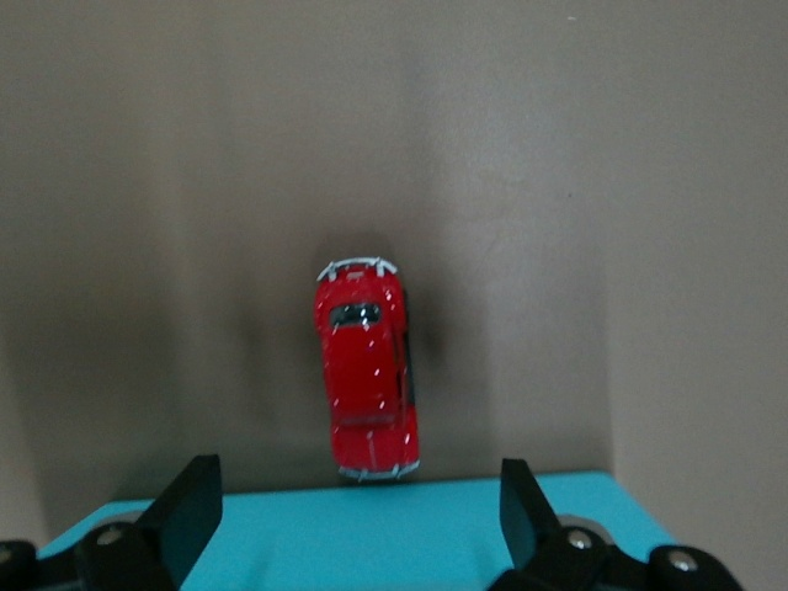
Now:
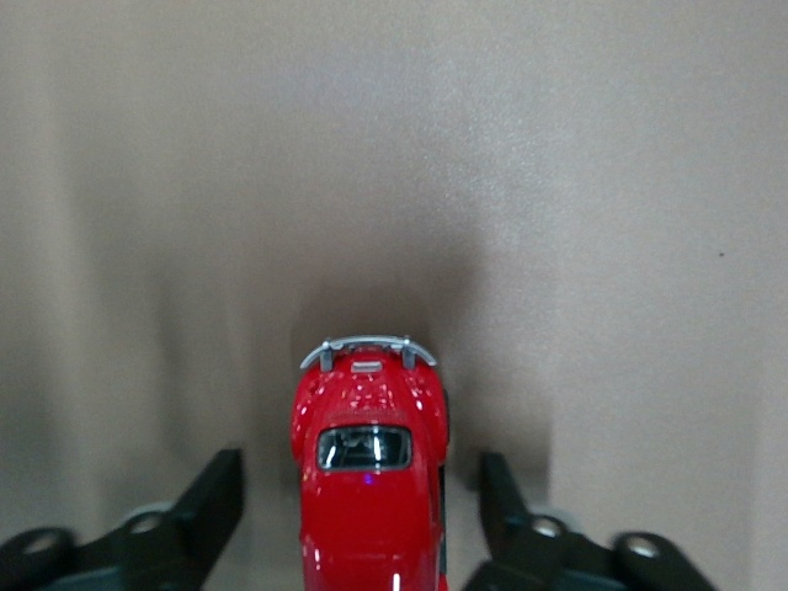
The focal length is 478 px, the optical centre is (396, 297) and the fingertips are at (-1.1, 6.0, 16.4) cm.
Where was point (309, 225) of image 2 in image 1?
[317, 197]
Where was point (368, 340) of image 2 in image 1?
[356, 261]
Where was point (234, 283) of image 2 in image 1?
[276, 235]
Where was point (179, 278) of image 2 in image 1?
[245, 235]
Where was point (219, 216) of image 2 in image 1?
[265, 195]
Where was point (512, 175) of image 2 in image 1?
[438, 155]
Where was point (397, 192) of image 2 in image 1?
[368, 172]
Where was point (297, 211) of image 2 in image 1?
[309, 188]
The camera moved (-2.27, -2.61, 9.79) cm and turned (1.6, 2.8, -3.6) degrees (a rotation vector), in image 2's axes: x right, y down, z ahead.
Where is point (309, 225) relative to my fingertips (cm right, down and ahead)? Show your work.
In image 1: (317, 197)
Lens distortion: small, but the shift is too small to rely on once the turn is undone
Depth by eye ≈ 14.7 cm
Right of the camera = (x - centre x) × depth / focal length = (309 - 396) × 14.7 / 478 = -2.7 cm
Down from the camera = (y - centre y) × depth / focal length = (225 - 297) × 14.7 / 478 = -2.2 cm
Offset = (right, down, depth) - fingertips = (-2.7, -2.2, 14.7) - (-1.1, 6.0, 16.4) = (-1.6, -8.2, -1.7) cm
If I closed now, would that point be between the fingertips? no
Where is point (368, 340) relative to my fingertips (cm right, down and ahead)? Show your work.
In image 1: (356, 261)
Lens distortion: small
Without the rotation = (356, 261) rotated by (-1.6, -2.8, 3.6) degrees = (334, 271)
Shift in y = 271 - 340 = -69 px
Pixels from centre = 271 - 297 = -26 px
Depth = (focal length × move down - pixels from centre × move ahead) / shift = (478 × (-2.61) - (-26) × 9.79) / (-69) = (-1247.58 - (-254.54)) / (-69) = -993.04 / (-69) = 14.4 cm
Right of the camera = (x - centre x) × depth / focal length = (368 - 396) × 14.4 / 478 = -0.8 cm
Down from the camera = (y - centre y) × depth / focal length = (340 - 297) × 14.4 / 478 = 1.3 cm
Offset = (right, down, depth) - fingertips = (-0.8, 1.3, 14.4) - (-1.1, 6.0, 16.4) = (0.3, -4.7, -2.0) cm
If I closed now, would that point be between the fingertips? no
